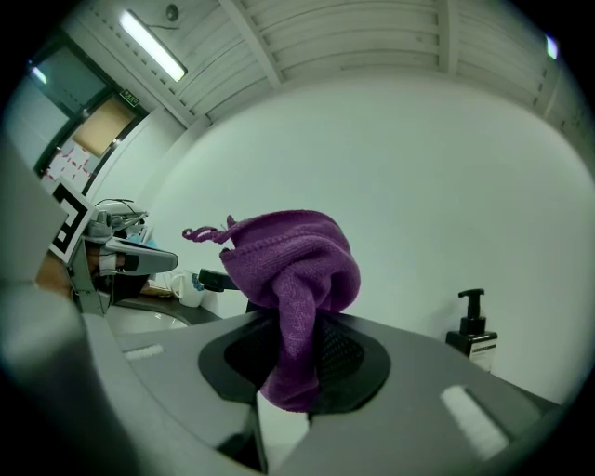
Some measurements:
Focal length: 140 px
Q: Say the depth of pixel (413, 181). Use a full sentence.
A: Pixel (413, 181) appears at a camera distance of 265 millimeters.
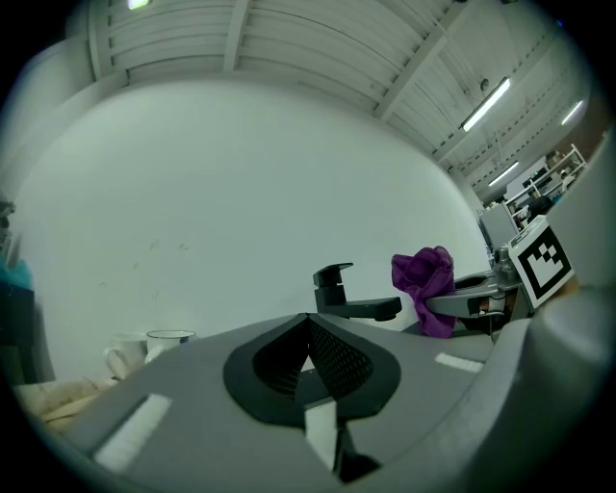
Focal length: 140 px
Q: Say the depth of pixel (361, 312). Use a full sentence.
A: Pixel (361, 312) appears at a camera distance of 151 millimeters.
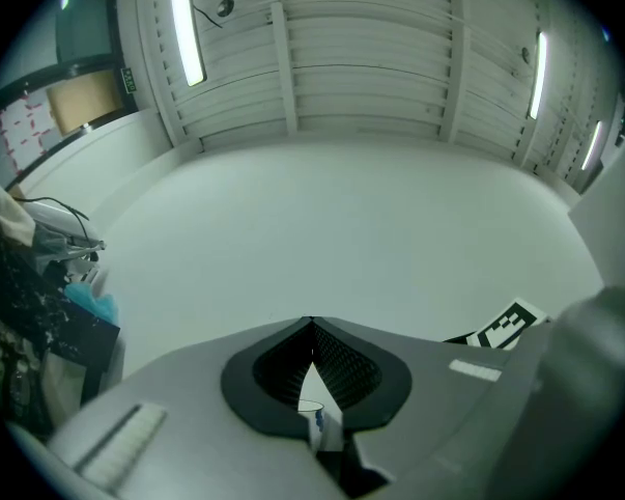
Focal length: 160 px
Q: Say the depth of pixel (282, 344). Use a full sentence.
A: Pixel (282, 344) appears at a camera distance of 77 millimeters.
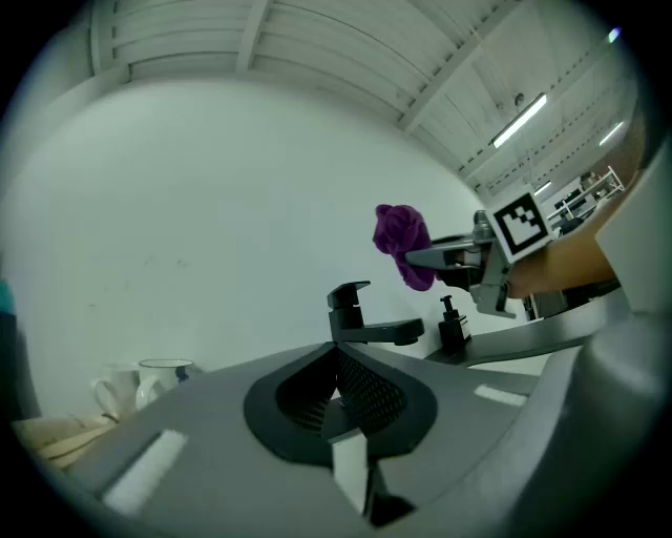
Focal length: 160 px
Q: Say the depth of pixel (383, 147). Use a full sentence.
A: Pixel (383, 147) appears at a camera distance of 847 millimeters.
